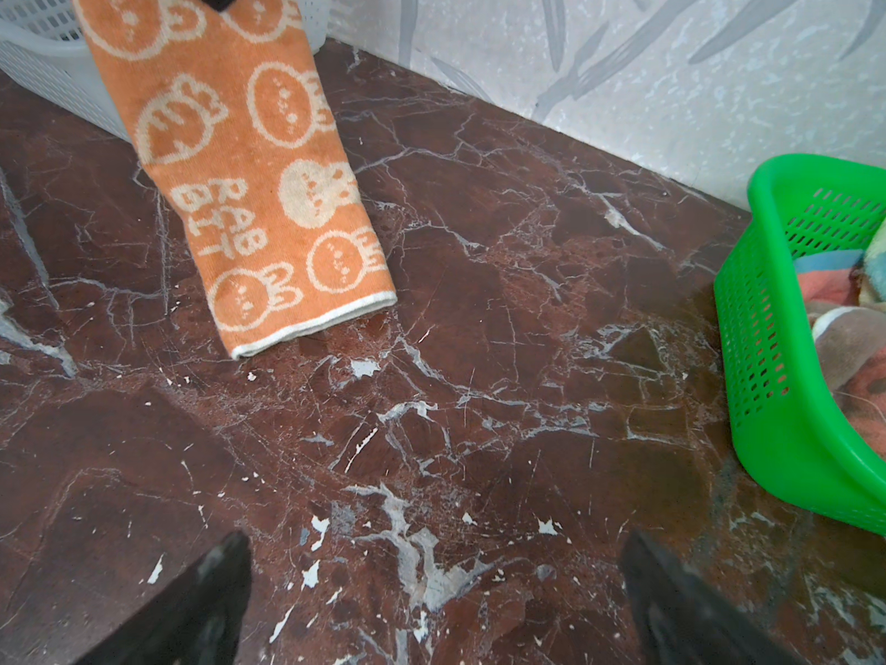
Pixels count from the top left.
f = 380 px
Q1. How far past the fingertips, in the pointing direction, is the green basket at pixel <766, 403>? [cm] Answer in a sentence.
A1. Depth-wise, along the approach, the green basket at pixel <766, 403> lies in front of the fingers by 12.5 cm.

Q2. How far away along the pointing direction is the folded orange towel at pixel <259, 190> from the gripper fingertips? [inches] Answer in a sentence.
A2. Measured along the approach axis, the fingertips are short of the folded orange towel at pixel <259, 190> by 8.8 in.

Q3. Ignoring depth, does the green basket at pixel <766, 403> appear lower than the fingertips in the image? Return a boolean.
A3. False.

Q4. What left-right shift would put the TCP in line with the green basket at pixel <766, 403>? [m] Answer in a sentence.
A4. To be in line with the green basket at pixel <766, 403>, the fingertips should slide 0.210 m right.

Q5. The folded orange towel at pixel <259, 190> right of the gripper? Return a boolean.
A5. false

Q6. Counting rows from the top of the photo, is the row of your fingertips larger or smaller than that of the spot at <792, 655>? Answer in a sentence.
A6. The row number is smaller for the fingertips.

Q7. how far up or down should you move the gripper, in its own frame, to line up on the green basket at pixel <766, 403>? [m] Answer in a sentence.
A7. The up/down move of the end effector in its own frame that lines it up with the green basket at pixel <766, 403> is 0.052 m down.

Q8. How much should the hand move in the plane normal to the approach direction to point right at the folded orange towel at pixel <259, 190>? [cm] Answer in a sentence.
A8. Aligning the claw with the folded orange towel at pixel <259, 190> in gripper coordinates takes 12.0 cm left and 5.3 cm up.

